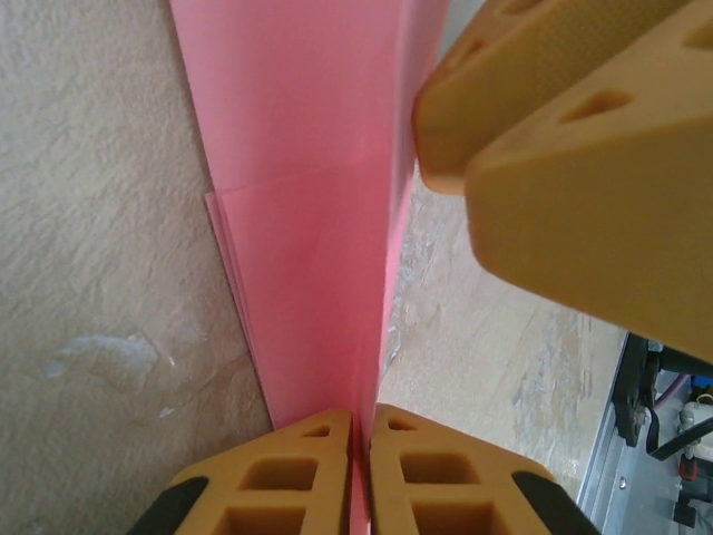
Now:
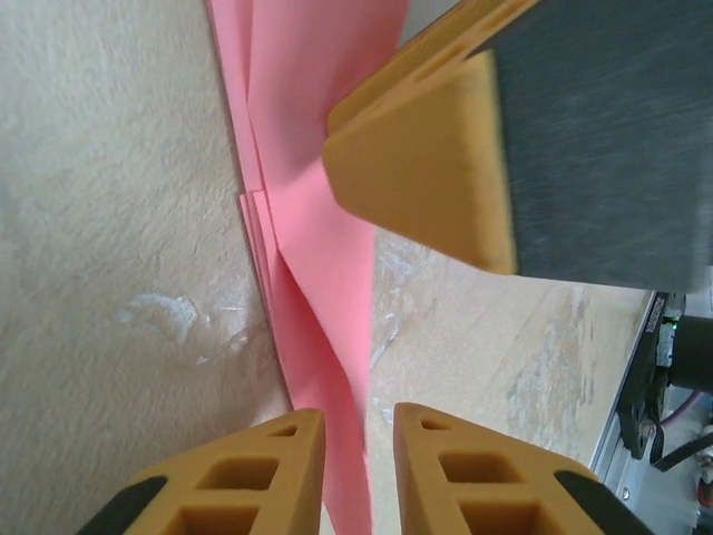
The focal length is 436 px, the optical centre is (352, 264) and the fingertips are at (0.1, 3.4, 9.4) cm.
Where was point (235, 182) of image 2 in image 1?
[200, 180]
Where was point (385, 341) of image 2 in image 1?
[387, 359]
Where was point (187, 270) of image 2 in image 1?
[141, 299]
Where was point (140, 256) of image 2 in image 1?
[73, 287]
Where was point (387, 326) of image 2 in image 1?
[388, 341]
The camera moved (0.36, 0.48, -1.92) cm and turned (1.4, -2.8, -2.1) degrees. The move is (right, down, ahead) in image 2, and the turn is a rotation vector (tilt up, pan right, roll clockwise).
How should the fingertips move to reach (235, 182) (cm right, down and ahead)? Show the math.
Match in image 1: (200, 180)
Lens distortion: small
Corrected for the turn = (200, 180) rotated by (-1.4, 2.8, 2.1) degrees = (227, 187)
Disparity in x = 227 - 235 = -8 px, too small to triangulate
Depth ≈ 9.4 cm
Right of the camera = (x - centre x) × depth / focal length = (235 - 352) × 9.4 / 436 = -2.5 cm
Down from the camera = (y - centre y) × depth / focal length = (182 - 264) × 9.4 / 436 = -1.8 cm
Offset = (right, down, depth) - fingertips = (-2.5, -1.8, 9.4) - (0.1, 3.4, 9.4) = (-2.6, -5.2, 0.0) cm
Between the fingers? no
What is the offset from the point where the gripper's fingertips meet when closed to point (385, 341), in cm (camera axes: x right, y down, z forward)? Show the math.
Match in image 1: (387, 359)
Lens distortion: small
Corrected for the turn = (387, 359) rotated by (-1.4, 2.8, 2.1) degrees = (405, 372)
Disparity in y = 372 - 341 = 31 px
Pixels from centre = 372 - 264 = 108 px
Depth = (focal length × move down - pixels from centre × move ahead) / disparity = (436 × 0.48 - 108 × (-1.92)) / 31 = (209.28 - (-207.36)) / 31 = 416.64 / 31 = 13.4 cm
Right of the camera = (x - centre x) × depth / focal length = (385 - 352) × 13.4 / 436 = 1.0 cm
Down from the camera = (y - centre y) × depth / focal length = (341 - 264) × 13.4 / 436 = 2.4 cm
Offset = (right, down, depth) - fingertips = (1.0, 2.4, 13.4) - (0.1, 3.4, 9.4) = (0.9, -1.0, 4.0) cm
Between the fingers? no
